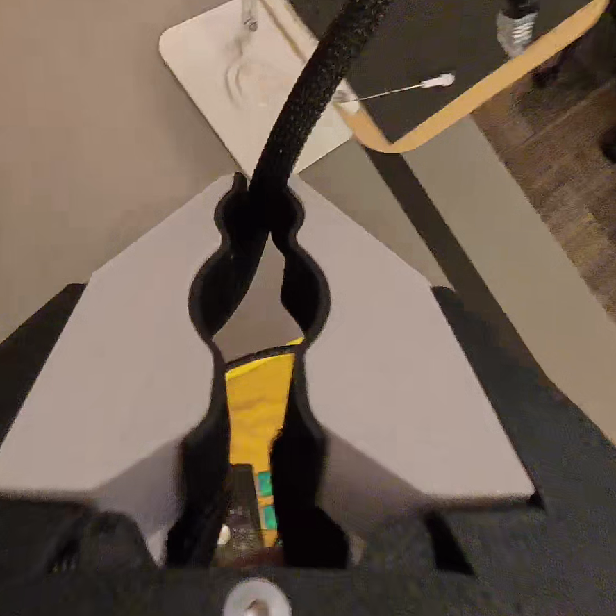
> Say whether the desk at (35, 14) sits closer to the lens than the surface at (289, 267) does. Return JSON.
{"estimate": false}
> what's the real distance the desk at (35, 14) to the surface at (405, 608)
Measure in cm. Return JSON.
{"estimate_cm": 67.8}
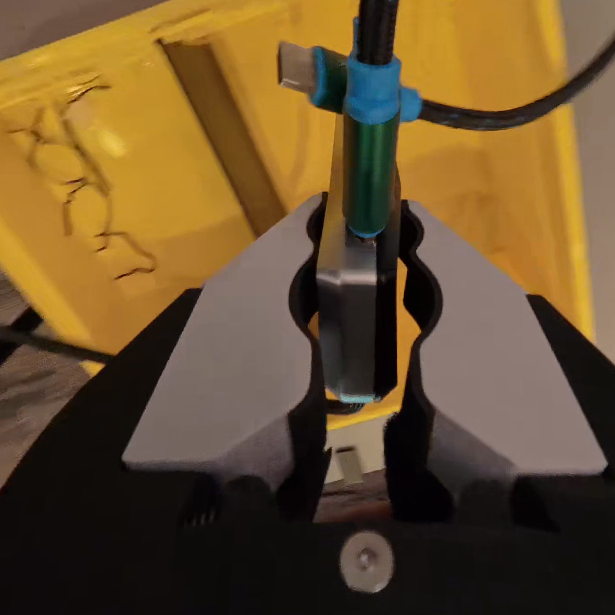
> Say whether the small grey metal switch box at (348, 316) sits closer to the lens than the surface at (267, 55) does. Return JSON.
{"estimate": true}
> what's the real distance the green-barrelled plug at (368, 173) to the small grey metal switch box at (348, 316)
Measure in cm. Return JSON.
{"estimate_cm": 3.0}
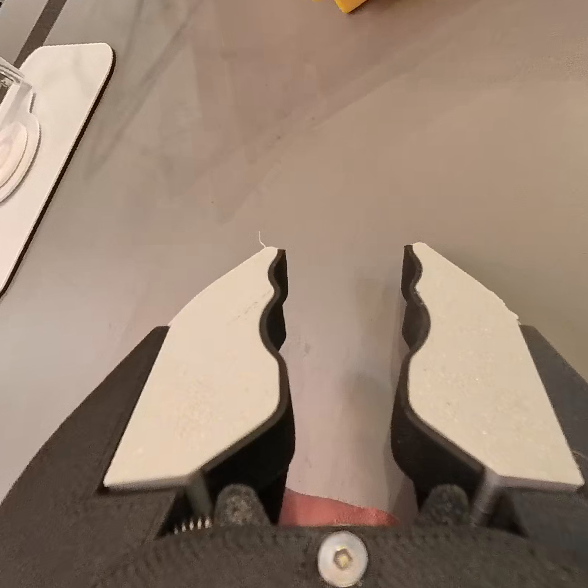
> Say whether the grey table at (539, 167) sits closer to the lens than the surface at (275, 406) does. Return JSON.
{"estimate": false}
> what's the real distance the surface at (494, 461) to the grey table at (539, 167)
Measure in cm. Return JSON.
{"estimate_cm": 11.4}
